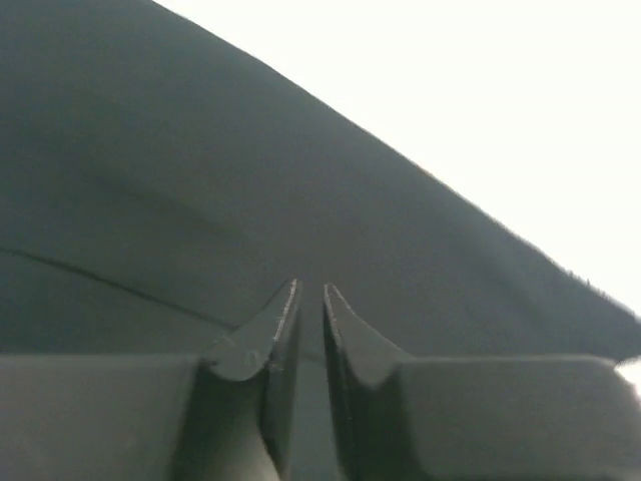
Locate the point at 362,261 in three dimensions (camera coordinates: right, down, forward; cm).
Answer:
(3.1, 1.1, 25.0)

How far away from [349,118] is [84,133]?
5.07 inches

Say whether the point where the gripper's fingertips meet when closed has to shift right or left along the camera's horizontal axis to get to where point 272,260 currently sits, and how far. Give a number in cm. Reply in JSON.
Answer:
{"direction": "left", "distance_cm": 2.1}

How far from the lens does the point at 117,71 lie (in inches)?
6.43

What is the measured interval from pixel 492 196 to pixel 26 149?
0.275 meters

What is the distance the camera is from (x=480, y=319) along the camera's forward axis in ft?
1.059

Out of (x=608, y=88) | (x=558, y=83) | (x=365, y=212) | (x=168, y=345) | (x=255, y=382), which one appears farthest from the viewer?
(x=608, y=88)

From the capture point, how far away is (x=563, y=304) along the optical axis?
0.369m

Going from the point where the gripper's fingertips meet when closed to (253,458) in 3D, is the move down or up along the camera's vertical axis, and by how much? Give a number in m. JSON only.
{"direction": "down", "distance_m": 0.018}

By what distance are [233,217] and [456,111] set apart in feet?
0.499

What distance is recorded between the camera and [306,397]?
0.269 metres

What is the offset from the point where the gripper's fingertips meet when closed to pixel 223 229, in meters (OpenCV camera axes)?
(-0.045, -0.025, 0.056)

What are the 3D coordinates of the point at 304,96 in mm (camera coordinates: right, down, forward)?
(-4, -75, 200)

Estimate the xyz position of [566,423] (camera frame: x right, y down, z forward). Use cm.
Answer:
(2.0, 1.4, 3.0)

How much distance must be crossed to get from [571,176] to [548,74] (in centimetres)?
9.0

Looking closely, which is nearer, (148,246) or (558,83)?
(148,246)

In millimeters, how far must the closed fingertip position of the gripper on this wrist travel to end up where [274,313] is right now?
40

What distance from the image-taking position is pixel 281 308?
115 mm

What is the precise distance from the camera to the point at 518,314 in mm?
344

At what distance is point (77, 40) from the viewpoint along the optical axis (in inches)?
6.08

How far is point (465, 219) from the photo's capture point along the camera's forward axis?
27.7 centimetres

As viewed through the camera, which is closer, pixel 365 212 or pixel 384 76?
pixel 384 76

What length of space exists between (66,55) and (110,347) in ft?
0.446

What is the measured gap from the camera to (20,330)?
0.179 meters

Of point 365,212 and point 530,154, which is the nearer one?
point 365,212

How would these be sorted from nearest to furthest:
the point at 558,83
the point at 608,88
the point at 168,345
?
the point at 168,345
the point at 558,83
the point at 608,88

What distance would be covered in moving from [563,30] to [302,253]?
0.751 feet
